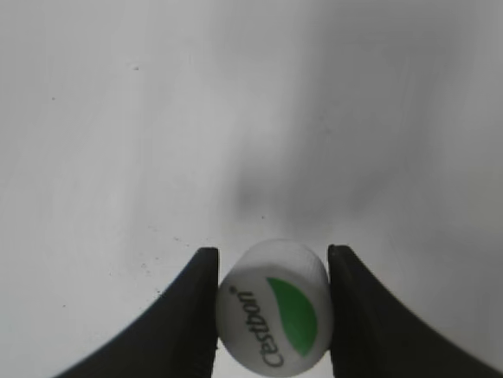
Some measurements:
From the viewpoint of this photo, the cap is 9.9 centimetres away.
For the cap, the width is 2.9 centimetres.
